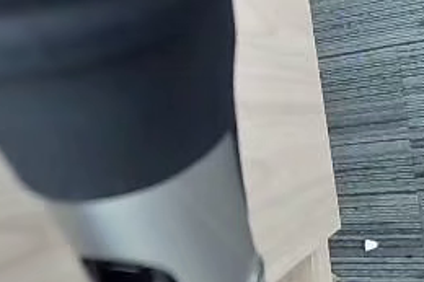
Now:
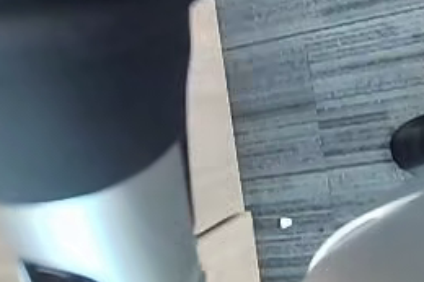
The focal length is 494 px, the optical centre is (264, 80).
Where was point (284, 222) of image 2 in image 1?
[369, 244]
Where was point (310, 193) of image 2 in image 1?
[398, 215]
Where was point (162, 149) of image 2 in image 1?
on the gripper
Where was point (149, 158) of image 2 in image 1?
on the gripper
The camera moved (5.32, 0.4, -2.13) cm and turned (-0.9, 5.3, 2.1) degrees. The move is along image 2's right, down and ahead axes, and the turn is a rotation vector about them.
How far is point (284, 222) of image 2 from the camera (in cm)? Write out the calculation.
In image 1: (369, 244)
Lens distortion: small
Corrected for the turn = (369, 244) rotated by (0.9, -5.3, -2.1) degrees = (327, 230)
Shift in x = 327 − 284 = 43 px
Pixels from centre = 327 − 264 = 63 px
Depth = (focal length × move right − pixels from centre × move ahead) / shift = (494 × 5.32 − 63 × (-2.13)) / 43 = (2628.08 − (-134.19)) / 43 = 2762.27 / 43 = 64.2 cm
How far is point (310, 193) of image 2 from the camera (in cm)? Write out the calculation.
In image 1: (398, 215)
Lens distortion: small
Corrected for the turn = (398, 215) rotated by (0.9, -5.3, -2.1) degrees = (354, 200)
Shift in x = 354 − 310 = 44 px
Pixels from centre = 354 − 264 = 90 px
Depth = (focal length × move right − pixels from centre × move ahead) / shift = (494 × 5.32 − 90 × (-2.13)) / 44 = (2628.08 − (-191.7)) / 44 = 2819.78 / 44 = 64.1 cm
